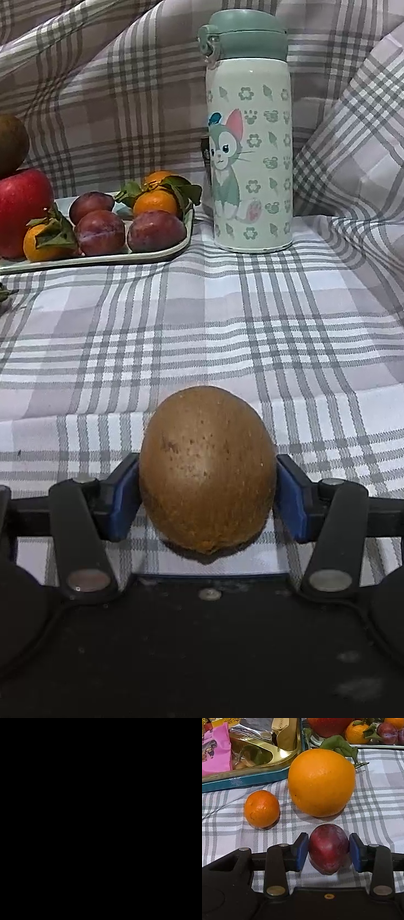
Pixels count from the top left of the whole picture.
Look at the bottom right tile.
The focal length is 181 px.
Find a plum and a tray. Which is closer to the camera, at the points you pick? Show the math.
Plum: pixel (328, 850), depth: about 13.4 cm
Tray: pixel (377, 746), depth: about 26.3 cm
Compare the depths: 13.4 < 26.3
Closer: plum
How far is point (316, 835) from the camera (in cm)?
14.3
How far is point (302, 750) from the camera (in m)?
0.23
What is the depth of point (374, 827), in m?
0.19
